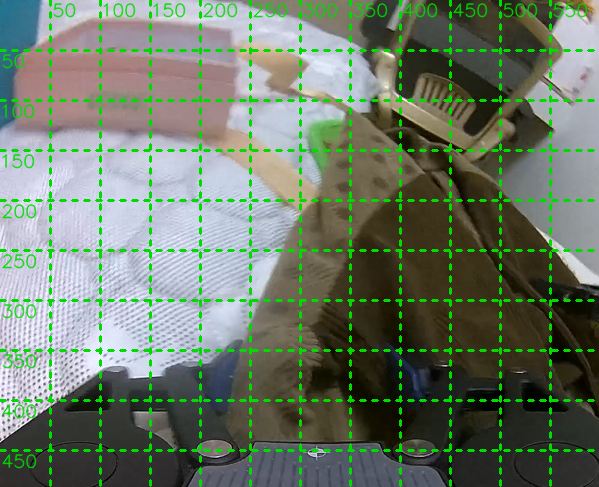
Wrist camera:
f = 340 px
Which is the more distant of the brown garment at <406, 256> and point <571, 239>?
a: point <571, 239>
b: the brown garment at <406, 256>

a

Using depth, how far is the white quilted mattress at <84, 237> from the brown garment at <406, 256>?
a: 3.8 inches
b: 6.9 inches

b

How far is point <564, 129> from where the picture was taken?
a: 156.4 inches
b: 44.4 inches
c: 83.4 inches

b

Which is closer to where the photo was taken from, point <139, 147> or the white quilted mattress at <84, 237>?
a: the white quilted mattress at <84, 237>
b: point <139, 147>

a

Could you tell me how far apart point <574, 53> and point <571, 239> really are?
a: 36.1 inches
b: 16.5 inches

a

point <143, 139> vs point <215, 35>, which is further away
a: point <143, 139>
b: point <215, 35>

b

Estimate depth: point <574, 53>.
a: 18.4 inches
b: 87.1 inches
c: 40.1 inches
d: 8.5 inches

c

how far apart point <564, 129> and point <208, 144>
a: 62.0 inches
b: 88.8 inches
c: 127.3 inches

a

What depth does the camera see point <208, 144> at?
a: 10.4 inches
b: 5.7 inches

a

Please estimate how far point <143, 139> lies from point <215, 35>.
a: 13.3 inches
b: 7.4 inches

b

